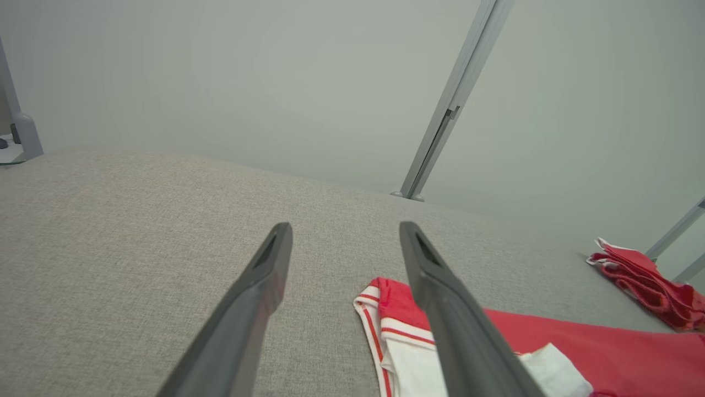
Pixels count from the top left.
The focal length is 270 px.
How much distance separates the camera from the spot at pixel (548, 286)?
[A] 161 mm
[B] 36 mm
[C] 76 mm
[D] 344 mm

D

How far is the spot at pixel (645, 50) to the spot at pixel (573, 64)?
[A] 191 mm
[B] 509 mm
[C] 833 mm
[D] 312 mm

A

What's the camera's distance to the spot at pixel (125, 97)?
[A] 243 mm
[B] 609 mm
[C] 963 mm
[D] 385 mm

B

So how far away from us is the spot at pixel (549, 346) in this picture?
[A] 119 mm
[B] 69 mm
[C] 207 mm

C

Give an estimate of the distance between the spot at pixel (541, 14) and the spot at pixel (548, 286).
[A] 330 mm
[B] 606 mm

B

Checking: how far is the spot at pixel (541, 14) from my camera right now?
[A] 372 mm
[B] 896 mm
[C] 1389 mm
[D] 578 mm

D

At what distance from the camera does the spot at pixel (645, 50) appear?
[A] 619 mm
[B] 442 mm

A

